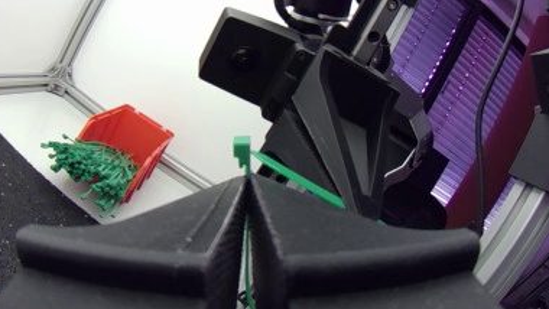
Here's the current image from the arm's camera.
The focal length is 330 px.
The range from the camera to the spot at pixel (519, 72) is 1.955 m.
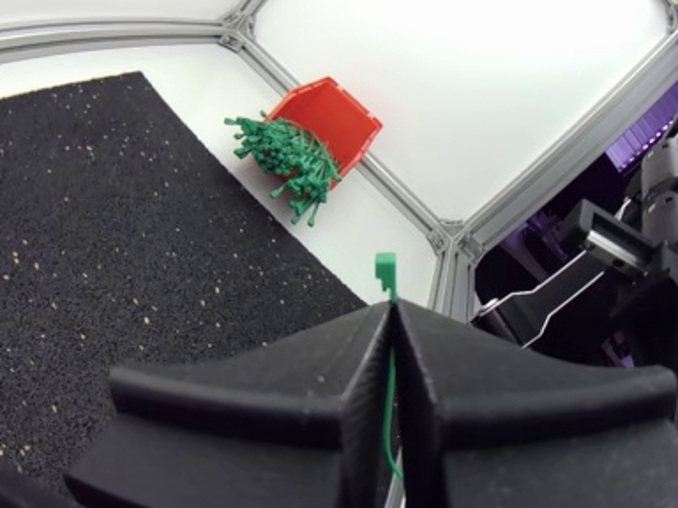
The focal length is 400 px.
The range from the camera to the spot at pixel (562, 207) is 1.758 m.
